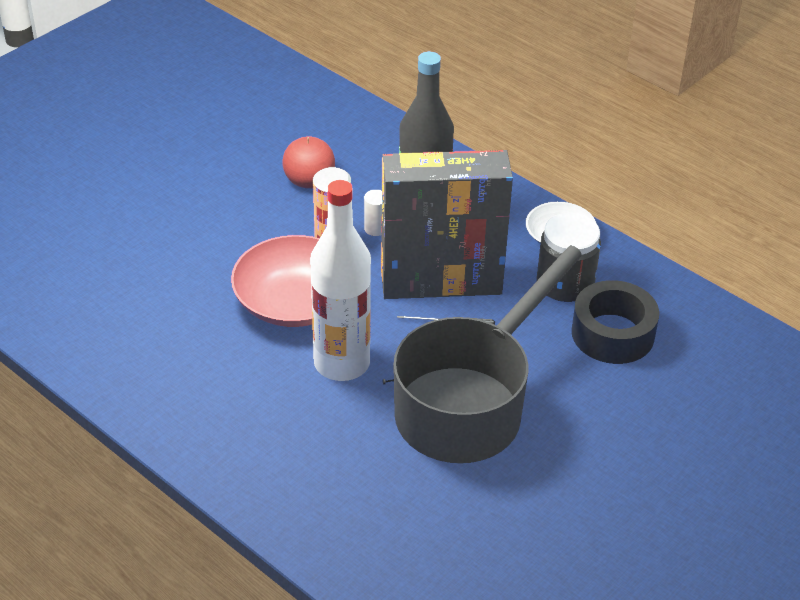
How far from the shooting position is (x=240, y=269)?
207.8 cm

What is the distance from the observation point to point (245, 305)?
2.011 meters

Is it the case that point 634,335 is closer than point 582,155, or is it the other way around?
point 634,335

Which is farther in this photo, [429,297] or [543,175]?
[543,175]

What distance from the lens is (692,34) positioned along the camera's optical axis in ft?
11.024

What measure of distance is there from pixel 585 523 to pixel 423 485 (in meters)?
0.205

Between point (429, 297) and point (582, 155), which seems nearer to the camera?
point (429, 297)

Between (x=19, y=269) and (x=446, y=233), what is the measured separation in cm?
61.8

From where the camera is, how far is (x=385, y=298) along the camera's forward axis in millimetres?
2088

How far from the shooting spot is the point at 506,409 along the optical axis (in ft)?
6.011

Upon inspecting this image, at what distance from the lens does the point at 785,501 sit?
1.841m

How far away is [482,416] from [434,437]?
73 millimetres

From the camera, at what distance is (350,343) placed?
6.328 feet

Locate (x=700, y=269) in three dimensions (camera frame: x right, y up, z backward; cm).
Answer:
(61.5, 6.2, -303.9)

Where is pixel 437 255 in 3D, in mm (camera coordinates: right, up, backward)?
(51, 61, -2038)

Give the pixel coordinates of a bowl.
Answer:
(277, 280)

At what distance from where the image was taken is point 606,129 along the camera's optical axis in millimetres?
3374

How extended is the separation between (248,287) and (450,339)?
0.313 m
